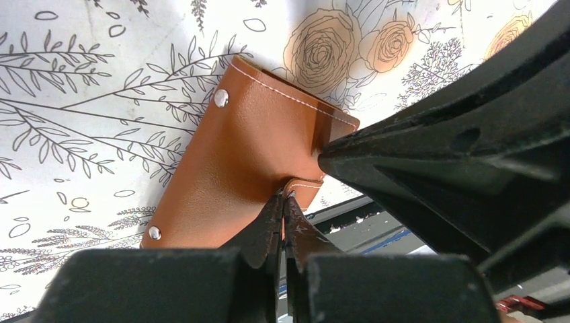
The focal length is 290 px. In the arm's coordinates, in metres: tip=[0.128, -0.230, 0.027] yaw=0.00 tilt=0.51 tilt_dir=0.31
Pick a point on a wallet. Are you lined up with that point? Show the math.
Wallet: pixel (267, 126)
Spot straight below the gripper: (266, 177)
Error right in the picture: about -0.005 m
Error up in the picture: about 0.045 m
Picture right, in the arm's axes = (cos(yaw), sin(yaw)) = (cos(0.00), sin(0.00)) = (1.000, 0.000)
Picture up, in the arm's axes = (-sin(yaw), cos(yaw)) = (0.000, 1.000)
Move = error right * picture right + error up * picture up = -0.005 * (1.000, 0.000) + 0.045 * (0.000, 1.000) = (-0.005, 0.045) m
New position = tip + move = (0.128, -0.230) + (-0.005, 0.045) = (0.123, -0.185) m
Length of the move = sqrt((-0.005)^2 + 0.045^2) = 0.045 m
Lined up (within 0.02 m)? 0.045 >= 0.02, so no
